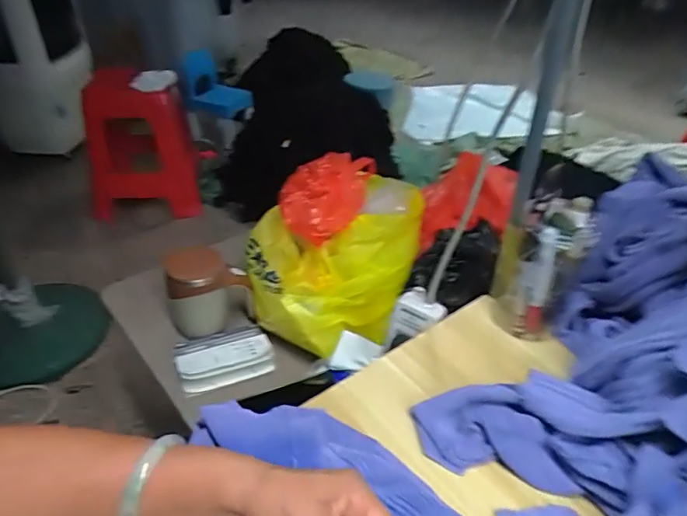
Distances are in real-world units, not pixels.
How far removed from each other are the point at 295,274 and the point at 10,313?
1.006 metres

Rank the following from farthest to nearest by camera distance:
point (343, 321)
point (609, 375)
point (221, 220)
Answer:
1. point (221, 220)
2. point (343, 321)
3. point (609, 375)

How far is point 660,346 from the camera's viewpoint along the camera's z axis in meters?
0.395

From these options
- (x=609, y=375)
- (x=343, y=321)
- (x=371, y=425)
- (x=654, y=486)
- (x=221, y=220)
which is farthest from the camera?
(x=221, y=220)

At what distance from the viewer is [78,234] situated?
1.880 m

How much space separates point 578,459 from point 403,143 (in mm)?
1804

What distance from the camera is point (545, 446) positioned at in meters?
0.436

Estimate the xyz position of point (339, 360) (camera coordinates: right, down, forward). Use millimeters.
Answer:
(-6, 148, 703)

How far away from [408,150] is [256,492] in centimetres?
193.7

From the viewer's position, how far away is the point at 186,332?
0.819m

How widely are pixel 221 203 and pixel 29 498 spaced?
1.774 m

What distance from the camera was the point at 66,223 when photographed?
6.028 feet

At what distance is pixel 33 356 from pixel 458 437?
1.313 m

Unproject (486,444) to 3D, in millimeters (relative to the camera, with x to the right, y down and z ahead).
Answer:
(132, 173, 447)

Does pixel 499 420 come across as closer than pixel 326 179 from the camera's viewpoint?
Yes

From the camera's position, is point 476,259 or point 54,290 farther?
point 54,290

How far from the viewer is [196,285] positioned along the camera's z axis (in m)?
0.702

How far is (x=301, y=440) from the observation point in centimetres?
41.5

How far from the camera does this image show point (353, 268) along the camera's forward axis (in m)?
0.741

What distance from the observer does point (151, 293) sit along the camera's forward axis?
0.797 m

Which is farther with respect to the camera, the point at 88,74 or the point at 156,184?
the point at 88,74

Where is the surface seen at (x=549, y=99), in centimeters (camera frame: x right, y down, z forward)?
(20.6, -15.8, 48.3)

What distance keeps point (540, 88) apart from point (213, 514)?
1.523 feet
